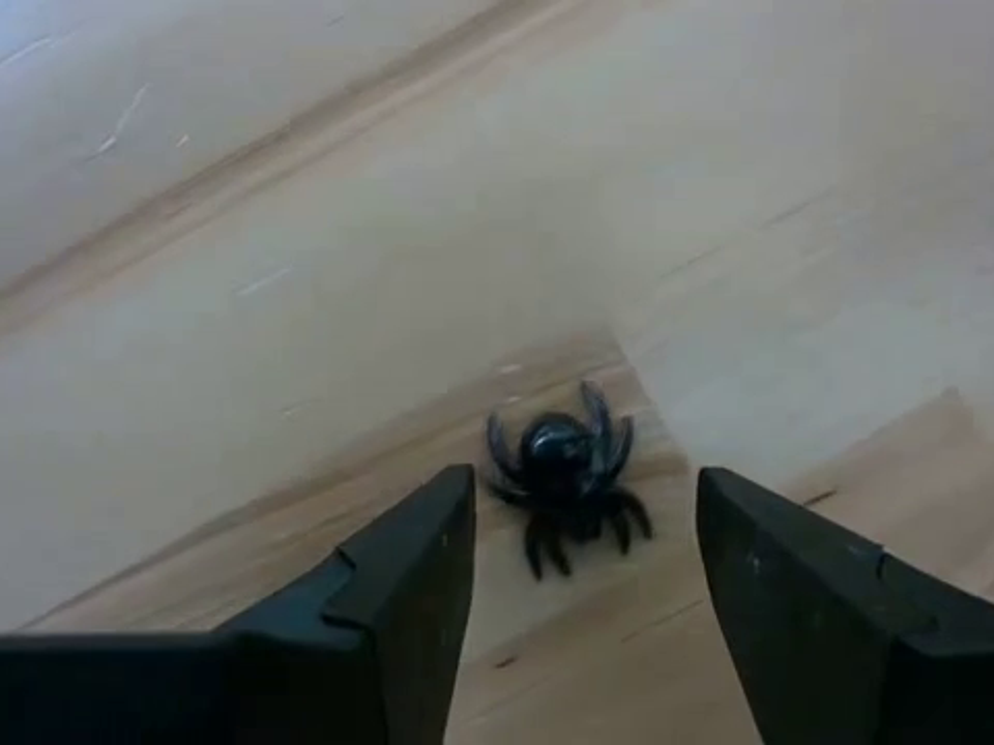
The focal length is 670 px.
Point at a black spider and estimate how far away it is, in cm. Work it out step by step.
Position in the image: (564, 472)
Endpoints: (504, 503), (628, 461)
Span in pixels = √((628 − 504)² + (503 − 461)²) = 131 px
True span ≈ 2.3 cm
Depth = focal length × true span ÷ span in pixels = 670 × 2.3 ÷ 131 = 11.8 cm
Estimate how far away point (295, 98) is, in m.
0.120
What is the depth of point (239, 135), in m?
0.120
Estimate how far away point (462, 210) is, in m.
0.120
